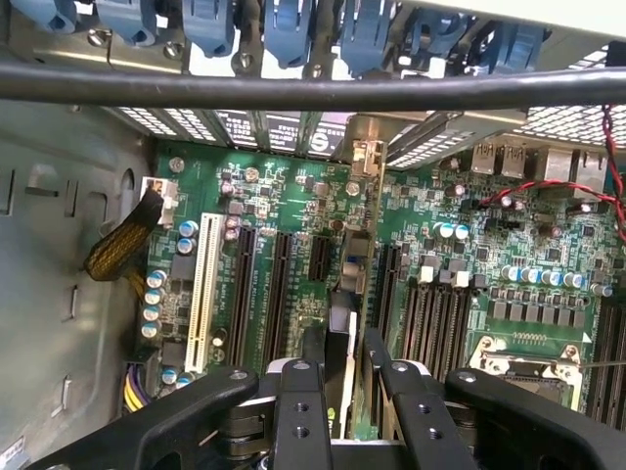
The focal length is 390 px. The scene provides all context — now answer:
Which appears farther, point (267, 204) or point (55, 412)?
point (267, 204)

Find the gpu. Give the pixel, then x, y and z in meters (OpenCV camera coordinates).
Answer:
(345,328), at (0.012, 0.033, 0.144)

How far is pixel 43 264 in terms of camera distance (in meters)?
0.135

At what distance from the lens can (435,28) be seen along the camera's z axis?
101 mm

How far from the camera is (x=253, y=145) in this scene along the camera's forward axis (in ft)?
0.676

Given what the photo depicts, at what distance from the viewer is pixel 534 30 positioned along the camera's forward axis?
0.097 metres

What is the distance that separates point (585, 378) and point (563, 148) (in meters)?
0.146

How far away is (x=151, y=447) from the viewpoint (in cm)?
7.6

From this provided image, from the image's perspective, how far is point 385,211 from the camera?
225 millimetres

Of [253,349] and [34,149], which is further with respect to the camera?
[253,349]

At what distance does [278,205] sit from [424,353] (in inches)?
4.80

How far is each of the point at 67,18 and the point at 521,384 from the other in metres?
0.275

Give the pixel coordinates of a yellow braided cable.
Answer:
(121,245)

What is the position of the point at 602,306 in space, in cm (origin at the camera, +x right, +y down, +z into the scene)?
(18.1, 4.2, 23.8)

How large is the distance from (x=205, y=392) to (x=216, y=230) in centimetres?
12.3

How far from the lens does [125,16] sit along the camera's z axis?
9.3 cm

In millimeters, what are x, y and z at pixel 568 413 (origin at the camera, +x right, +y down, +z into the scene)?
(57, 39, 85)

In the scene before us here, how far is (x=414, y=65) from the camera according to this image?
11.2 centimetres

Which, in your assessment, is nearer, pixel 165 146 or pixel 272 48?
pixel 272 48

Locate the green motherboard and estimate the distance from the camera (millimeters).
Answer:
(470, 264), 230 millimeters
